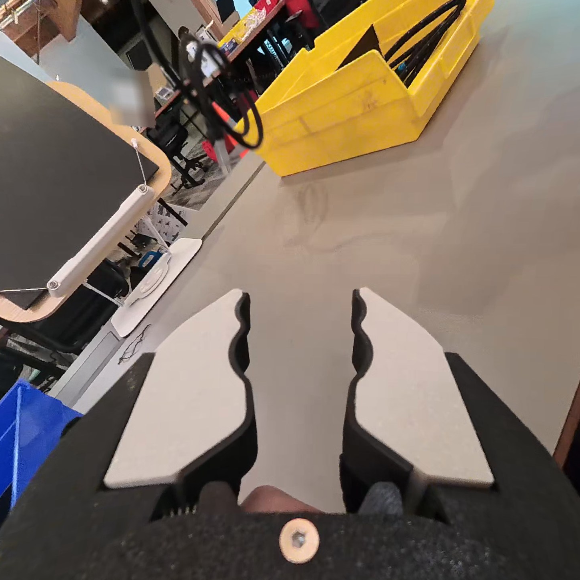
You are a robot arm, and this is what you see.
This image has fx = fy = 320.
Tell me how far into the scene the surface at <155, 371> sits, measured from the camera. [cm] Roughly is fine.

approximately 9 centimeters

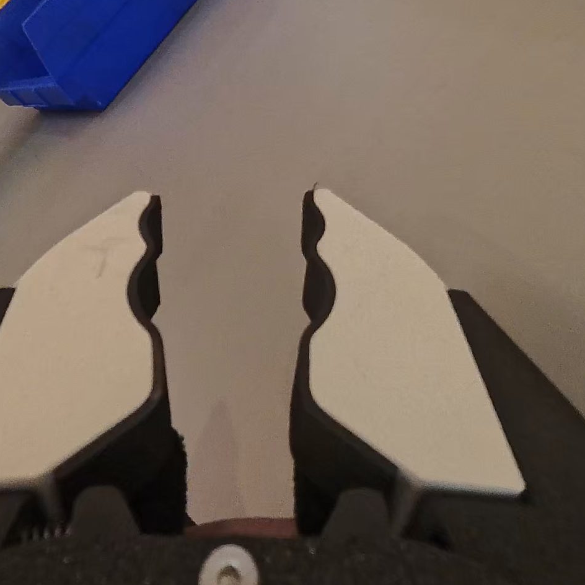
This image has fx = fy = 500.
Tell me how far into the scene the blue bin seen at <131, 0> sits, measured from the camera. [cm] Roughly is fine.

approximately 43 centimeters

